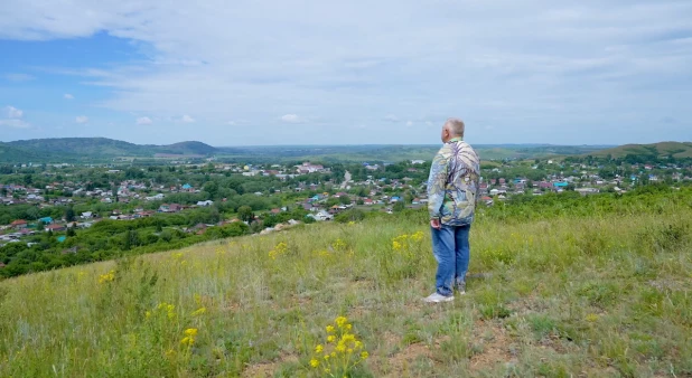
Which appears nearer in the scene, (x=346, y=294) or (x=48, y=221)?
(x=346, y=294)

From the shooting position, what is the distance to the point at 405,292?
4.98 meters

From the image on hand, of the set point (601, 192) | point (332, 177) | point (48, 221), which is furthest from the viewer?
point (332, 177)

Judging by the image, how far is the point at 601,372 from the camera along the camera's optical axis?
2893 millimetres

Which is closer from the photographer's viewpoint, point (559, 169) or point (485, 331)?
point (485, 331)

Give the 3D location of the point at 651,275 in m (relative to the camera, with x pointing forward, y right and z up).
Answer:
(4.53, 3.33, -0.95)

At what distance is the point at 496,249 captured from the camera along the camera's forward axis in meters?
6.06

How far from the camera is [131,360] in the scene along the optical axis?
128 inches

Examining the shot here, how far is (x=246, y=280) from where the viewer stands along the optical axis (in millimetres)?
6141

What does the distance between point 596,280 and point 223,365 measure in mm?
3940

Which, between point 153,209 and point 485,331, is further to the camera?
point 153,209

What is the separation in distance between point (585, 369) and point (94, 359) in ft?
13.0

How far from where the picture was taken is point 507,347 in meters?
3.47

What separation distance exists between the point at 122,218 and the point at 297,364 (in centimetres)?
3989

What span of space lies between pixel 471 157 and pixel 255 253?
5.08 meters

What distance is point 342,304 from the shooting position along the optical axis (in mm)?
4754

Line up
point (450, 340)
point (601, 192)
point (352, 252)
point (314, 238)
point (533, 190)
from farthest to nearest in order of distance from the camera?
point (533, 190)
point (601, 192)
point (314, 238)
point (352, 252)
point (450, 340)

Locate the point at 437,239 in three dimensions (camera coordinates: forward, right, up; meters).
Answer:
(4.77, 1.05, -0.59)

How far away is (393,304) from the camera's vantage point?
466 cm

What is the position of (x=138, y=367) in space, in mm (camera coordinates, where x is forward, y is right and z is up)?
(3195, -1600, -1375)

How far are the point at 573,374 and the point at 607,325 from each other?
799 millimetres

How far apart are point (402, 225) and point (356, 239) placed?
3046 millimetres

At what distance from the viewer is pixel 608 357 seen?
3072 mm
